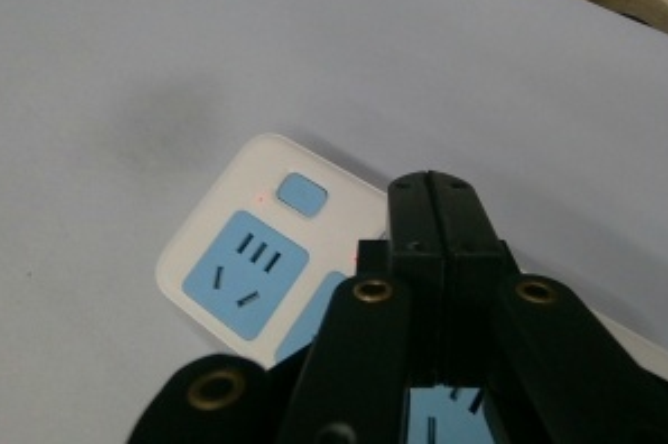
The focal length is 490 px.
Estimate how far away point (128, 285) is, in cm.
20.0
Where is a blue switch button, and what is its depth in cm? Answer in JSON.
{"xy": [301, 193], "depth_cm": 17.2}
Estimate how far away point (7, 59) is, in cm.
26.4
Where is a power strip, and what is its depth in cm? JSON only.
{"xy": [258, 256], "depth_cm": 16.5}
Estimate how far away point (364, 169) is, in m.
0.204
